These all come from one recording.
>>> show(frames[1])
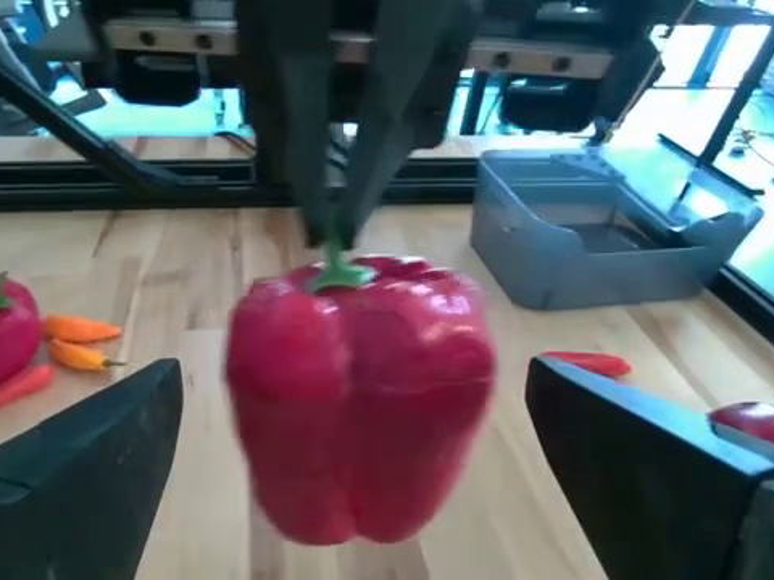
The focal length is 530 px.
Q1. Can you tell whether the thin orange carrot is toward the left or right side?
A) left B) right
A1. A

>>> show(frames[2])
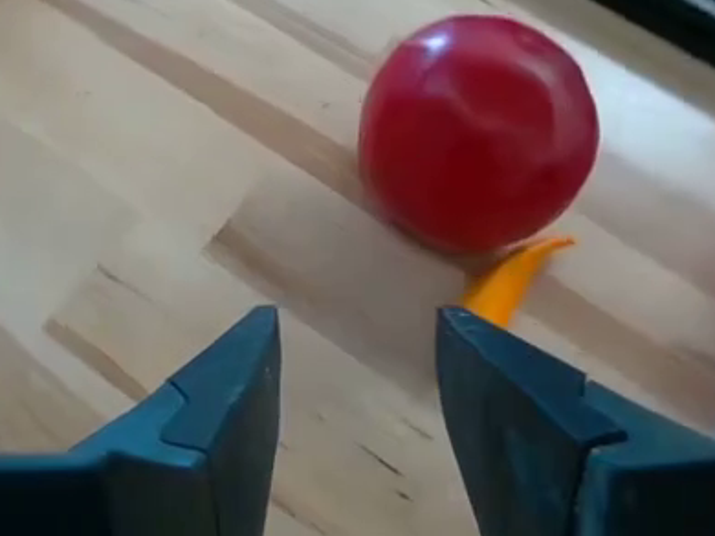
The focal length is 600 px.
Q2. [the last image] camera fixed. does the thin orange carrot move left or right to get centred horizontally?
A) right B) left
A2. B

